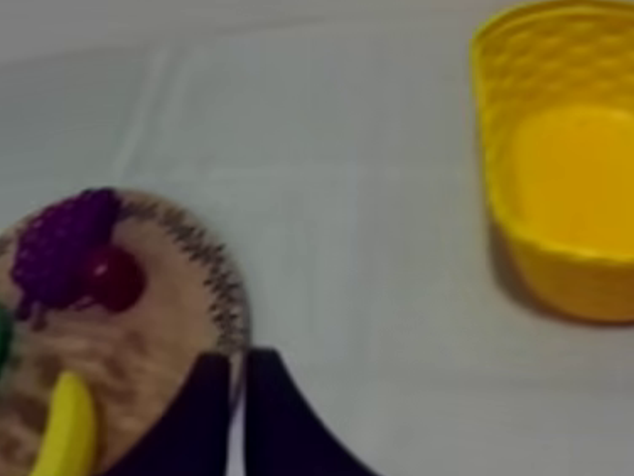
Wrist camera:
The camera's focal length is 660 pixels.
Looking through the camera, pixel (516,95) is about 48 cm away.
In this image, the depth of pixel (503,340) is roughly 41 cm.
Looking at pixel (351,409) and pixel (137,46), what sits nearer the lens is pixel (351,409).
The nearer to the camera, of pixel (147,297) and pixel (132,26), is pixel (147,297).
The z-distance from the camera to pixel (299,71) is 58 cm.
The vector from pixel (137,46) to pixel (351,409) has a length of 45 cm.
